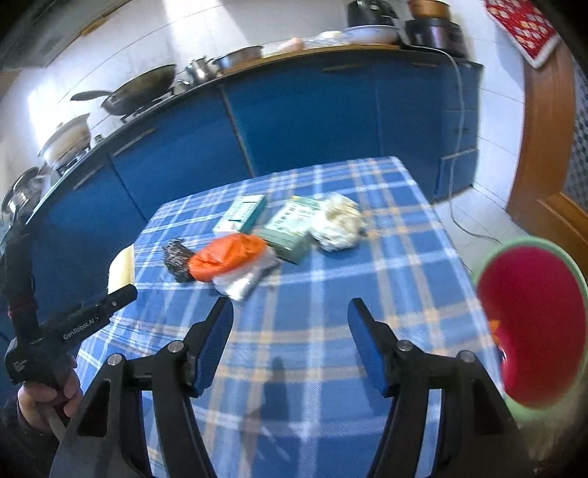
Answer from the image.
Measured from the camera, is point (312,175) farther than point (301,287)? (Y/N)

Y

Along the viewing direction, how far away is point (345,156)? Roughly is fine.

707 millimetres

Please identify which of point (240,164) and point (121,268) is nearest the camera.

Point (121,268)

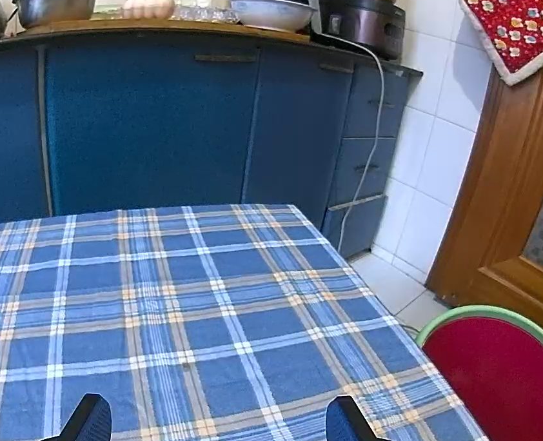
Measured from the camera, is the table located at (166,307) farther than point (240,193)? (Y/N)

N

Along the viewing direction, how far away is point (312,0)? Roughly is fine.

1005 millimetres

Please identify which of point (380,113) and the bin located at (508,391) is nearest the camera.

The bin located at (508,391)

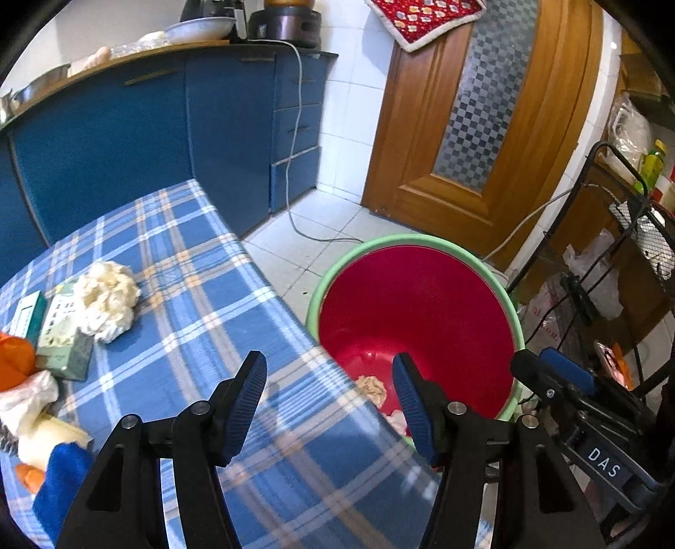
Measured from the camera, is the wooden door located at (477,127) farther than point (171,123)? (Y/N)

Y

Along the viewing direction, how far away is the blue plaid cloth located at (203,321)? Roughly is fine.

180 millimetres

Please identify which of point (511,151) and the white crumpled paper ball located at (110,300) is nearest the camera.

The white crumpled paper ball located at (110,300)

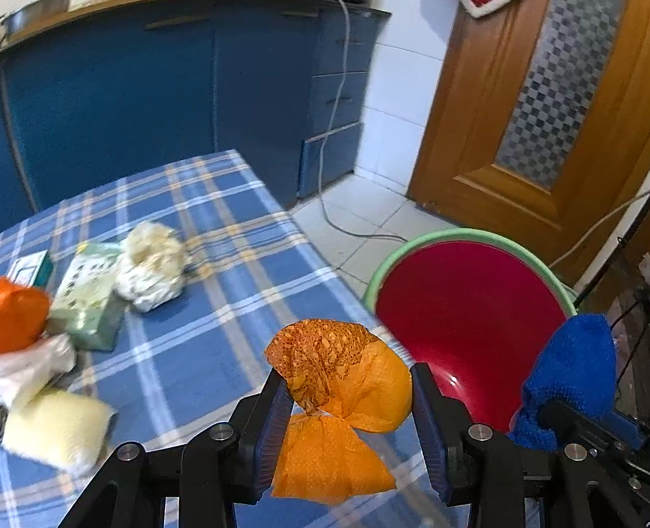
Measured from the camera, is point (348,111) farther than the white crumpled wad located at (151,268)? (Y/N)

Y

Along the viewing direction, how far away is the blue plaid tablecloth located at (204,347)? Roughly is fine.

200 millimetres

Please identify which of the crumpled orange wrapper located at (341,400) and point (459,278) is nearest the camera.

The crumpled orange wrapper located at (341,400)

